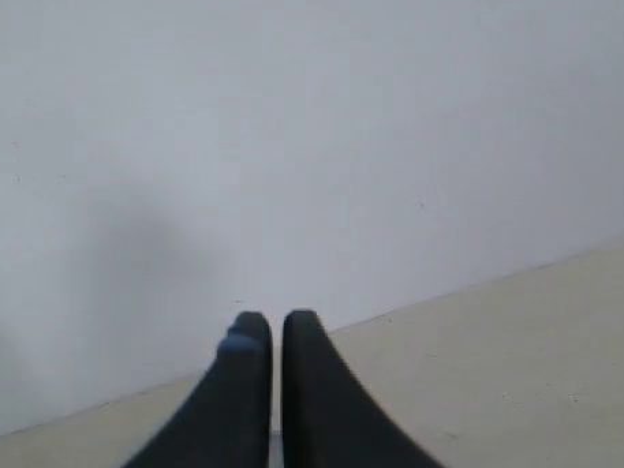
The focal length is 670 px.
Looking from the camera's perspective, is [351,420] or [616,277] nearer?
[351,420]

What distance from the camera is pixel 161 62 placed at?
63.7 centimetres

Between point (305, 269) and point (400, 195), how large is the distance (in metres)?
0.13

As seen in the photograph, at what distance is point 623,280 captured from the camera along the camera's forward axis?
0.61 metres

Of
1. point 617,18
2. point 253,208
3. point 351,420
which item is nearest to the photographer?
point 351,420

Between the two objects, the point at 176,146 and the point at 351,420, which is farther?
the point at 176,146

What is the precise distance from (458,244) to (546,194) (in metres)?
0.10

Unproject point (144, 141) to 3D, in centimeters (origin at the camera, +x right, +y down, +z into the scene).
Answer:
(-17.1, -9.4, 67.3)

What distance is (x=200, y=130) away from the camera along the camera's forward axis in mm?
664

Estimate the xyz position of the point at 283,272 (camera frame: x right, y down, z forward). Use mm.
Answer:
(-31, 41, 723)

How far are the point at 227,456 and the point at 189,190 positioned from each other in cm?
63.3

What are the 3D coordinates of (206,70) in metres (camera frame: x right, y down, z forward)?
(-0.102, -0.159, 0.638)

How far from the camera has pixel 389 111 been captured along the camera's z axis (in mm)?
643

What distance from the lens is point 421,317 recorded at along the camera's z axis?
695 mm

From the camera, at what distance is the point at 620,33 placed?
0.60m

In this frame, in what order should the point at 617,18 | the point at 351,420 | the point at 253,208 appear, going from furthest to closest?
the point at 253,208 > the point at 617,18 > the point at 351,420

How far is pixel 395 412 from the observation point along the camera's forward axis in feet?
1.85

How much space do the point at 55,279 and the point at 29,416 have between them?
0.20m

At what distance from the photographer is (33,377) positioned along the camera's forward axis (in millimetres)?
805

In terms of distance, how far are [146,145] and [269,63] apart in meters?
0.15

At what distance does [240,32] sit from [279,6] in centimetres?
4.4

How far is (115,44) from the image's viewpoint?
24.89 inches

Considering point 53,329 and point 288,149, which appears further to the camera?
point 53,329
